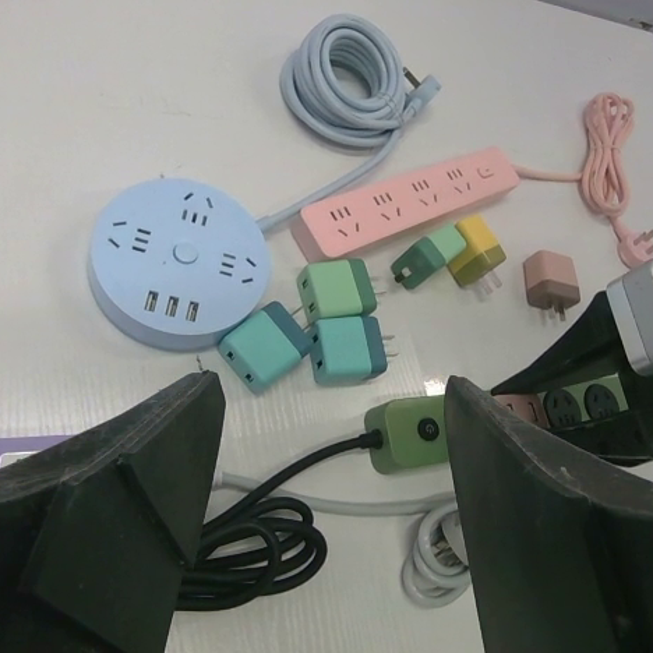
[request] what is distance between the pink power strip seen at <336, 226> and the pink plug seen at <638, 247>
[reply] 13.8 inches
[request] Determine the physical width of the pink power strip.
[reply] 1.7 inches
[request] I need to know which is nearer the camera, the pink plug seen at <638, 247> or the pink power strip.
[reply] the pink power strip
